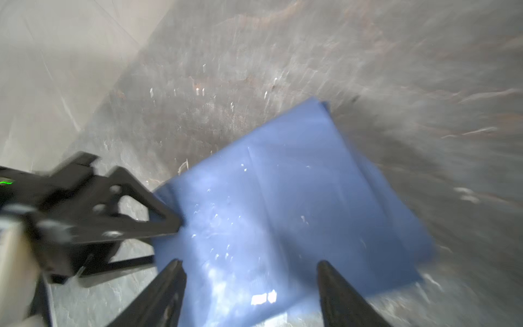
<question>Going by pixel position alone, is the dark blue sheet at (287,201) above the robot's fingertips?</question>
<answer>Yes.</answer>
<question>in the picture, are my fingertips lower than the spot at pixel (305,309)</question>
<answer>No.</answer>
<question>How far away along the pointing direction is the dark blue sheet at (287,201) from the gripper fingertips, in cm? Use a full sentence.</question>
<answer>The approach depth from the fingertips to the dark blue sheet at (287,201) is about 5.4 centimetres.</answer>
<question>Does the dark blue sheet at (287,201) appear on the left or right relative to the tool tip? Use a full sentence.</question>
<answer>To reach the dark blue sheet at (287,201), the hand has to go right.</answer>
